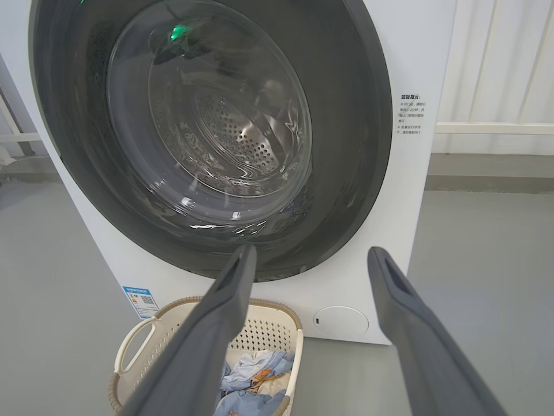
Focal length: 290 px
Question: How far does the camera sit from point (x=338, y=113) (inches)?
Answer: Close to 12.5in.

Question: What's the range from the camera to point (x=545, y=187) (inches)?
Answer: Somewhere near 39.6in.

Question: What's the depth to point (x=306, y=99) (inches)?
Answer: It's 13.0in away.

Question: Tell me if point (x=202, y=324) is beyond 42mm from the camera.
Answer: Yes.

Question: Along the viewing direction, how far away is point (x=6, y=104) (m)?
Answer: I'd estimate 1.292m.

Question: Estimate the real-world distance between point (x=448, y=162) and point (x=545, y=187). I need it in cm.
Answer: The distance is about 36.1cm.

